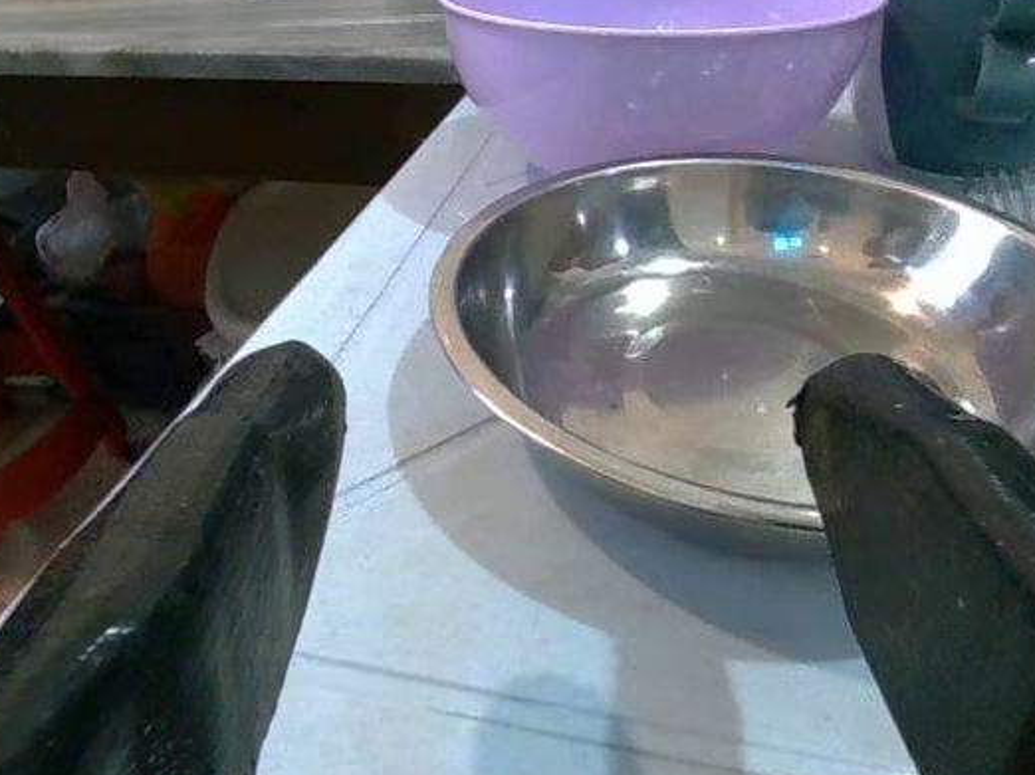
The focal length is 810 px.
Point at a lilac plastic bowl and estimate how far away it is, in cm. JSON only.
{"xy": [599, 60], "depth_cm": 22.0}
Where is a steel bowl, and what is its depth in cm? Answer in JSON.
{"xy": [639, 312], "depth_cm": 21.6}
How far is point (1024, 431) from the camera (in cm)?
16.6
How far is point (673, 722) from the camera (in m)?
0.122
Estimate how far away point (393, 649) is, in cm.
13.6
